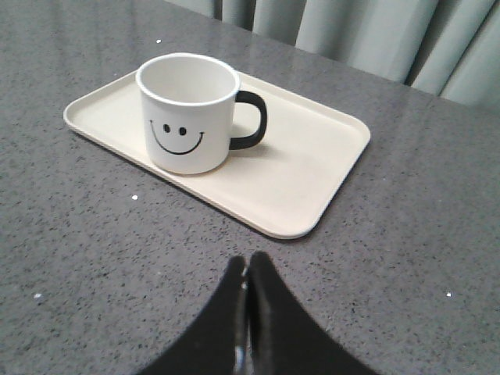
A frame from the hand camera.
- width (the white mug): 4.5 inches
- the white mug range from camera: 16.0 inches
